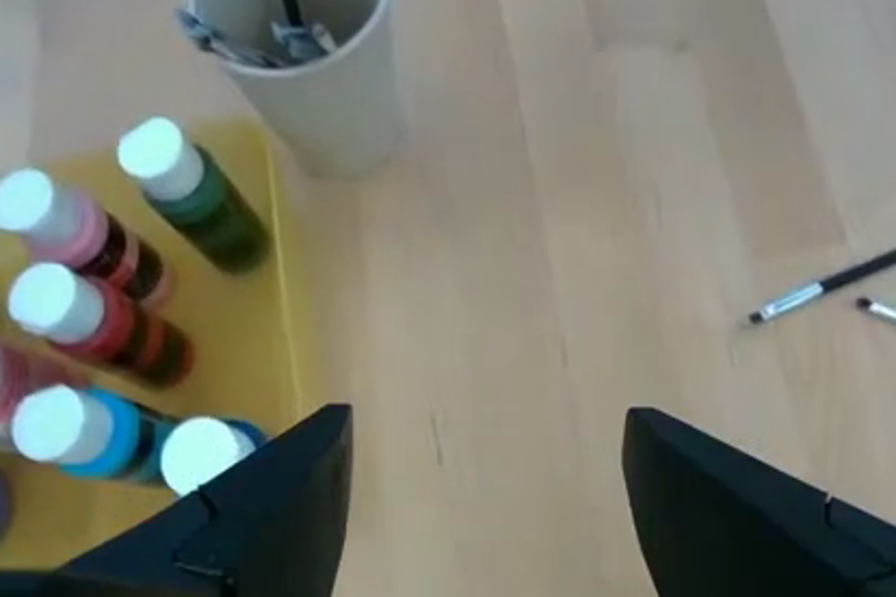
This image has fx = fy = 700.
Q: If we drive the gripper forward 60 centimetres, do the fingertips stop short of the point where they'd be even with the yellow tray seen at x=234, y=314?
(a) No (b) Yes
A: a
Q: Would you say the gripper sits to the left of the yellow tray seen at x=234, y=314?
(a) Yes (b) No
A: b
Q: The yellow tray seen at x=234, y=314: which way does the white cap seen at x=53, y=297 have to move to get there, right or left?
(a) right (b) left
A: a
